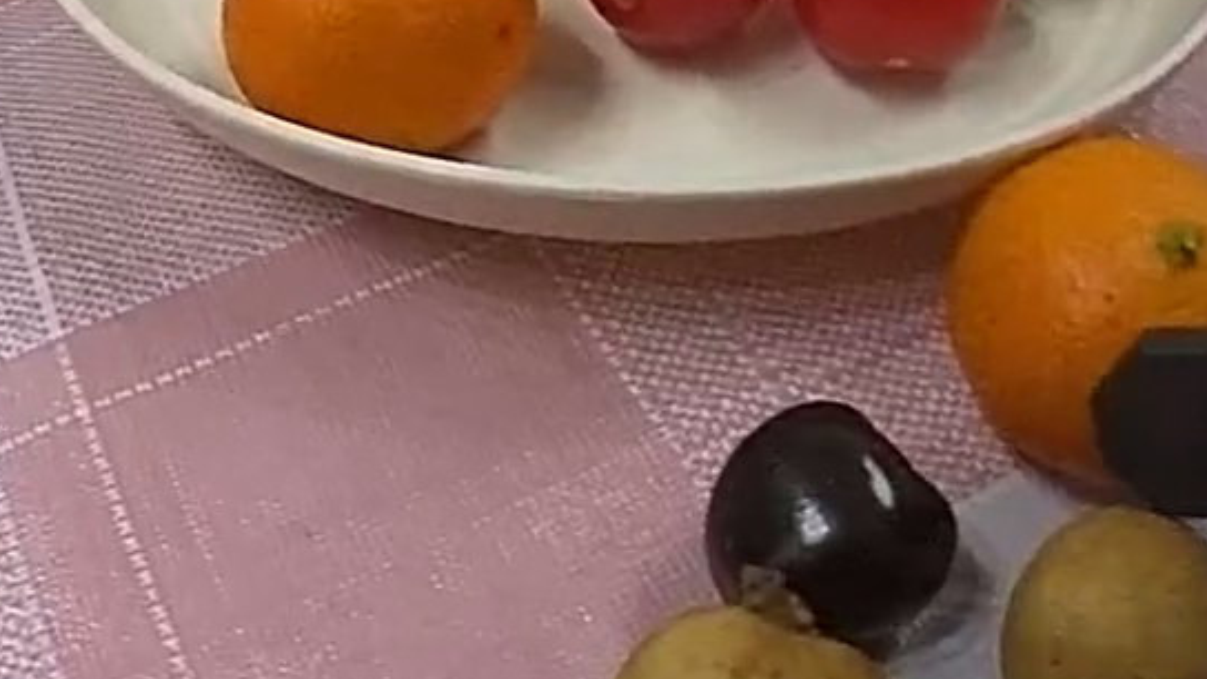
Q1. If I put my fingers on the left side of the dark fruit at pixel (x=822, y=527), from the camera's view, are they between the dark fruit at pixel (x=822, y=527) and the yellowish fruit at pixel (x=1117, y=629)?
A1. No.

Q2. If the camera were level and pointing due north, would the yellowish fruit at pixel (x=1117, y=629) be toward the east or west?
A2. East.

Q3. Starting at the middle of the photo, does the path to the dark fruit at pixel (x=822, y=527) head towards or away from the left border?
A3. Away from.

